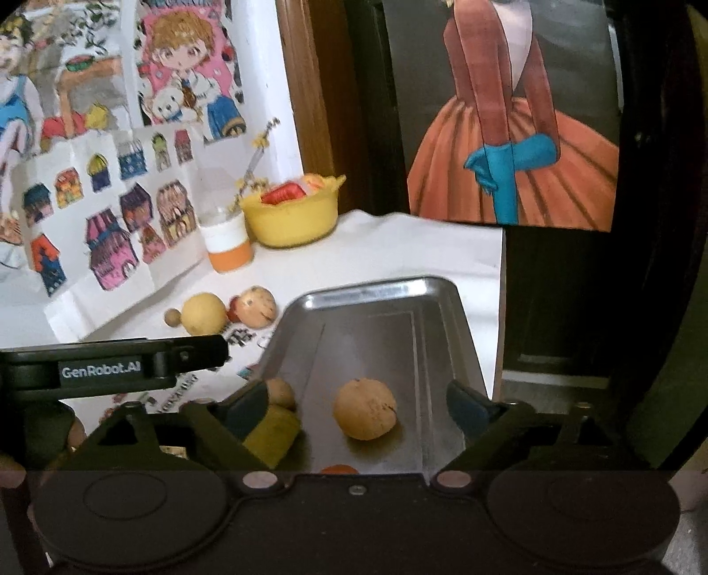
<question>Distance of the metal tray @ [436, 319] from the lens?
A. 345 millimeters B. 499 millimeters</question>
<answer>A.</answer>
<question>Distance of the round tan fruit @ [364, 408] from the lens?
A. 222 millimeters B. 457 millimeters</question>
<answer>A.</answer>
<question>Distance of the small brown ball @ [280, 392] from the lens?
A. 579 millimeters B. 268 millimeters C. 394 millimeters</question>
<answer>B.</answer>
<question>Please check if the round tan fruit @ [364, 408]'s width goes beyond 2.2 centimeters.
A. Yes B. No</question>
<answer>A.</answer>
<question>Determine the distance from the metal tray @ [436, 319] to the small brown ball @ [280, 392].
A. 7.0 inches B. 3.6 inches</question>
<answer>A.</answer>
